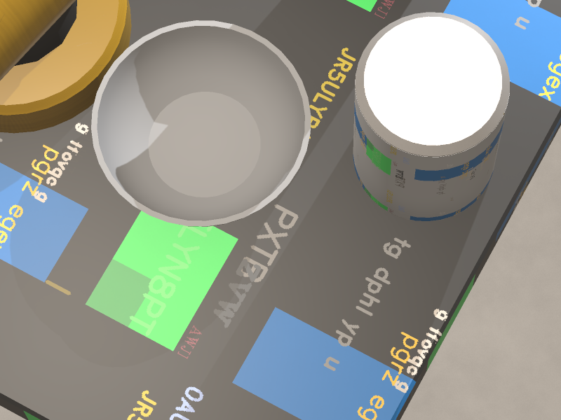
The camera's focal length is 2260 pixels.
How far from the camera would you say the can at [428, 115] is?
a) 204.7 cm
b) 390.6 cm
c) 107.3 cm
c) 107.3 cm
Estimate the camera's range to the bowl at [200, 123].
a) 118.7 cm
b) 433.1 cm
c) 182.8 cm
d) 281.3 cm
a) 118.7 cm
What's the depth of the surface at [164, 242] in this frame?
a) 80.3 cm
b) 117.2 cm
b) 117.2 cm
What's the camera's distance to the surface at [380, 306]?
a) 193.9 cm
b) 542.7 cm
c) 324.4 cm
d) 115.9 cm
d) 115.9 cm
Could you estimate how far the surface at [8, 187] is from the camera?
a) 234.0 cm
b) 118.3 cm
b) 118.3 cm
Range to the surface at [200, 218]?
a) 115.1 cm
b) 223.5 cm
a) 115.1 cm
